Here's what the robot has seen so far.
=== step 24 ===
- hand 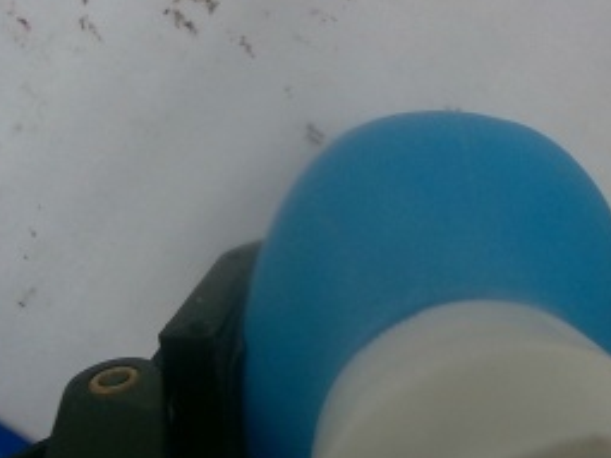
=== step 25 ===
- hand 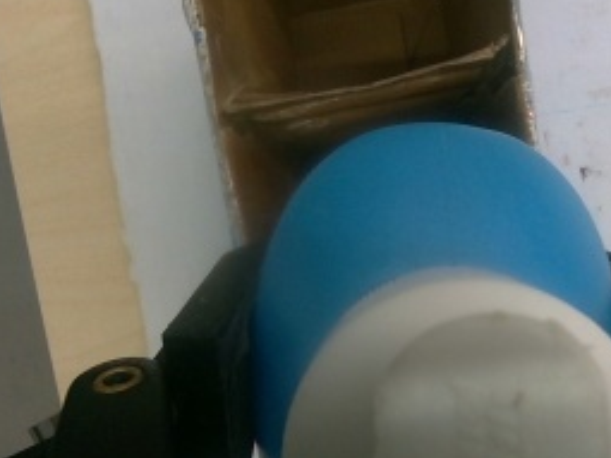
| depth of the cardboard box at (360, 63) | 33.2 centimeters |
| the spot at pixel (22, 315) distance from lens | 115.1 centimeters |
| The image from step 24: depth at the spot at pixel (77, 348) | 23.8 centimeters |
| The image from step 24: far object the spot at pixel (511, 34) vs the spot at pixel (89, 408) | the spot at pixel (511, 34) |
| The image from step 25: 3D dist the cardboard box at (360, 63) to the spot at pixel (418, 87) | 13.9 centimeters |
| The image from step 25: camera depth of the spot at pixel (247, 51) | 21.9 centimeters |
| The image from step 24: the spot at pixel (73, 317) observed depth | 23.6 centimeters |
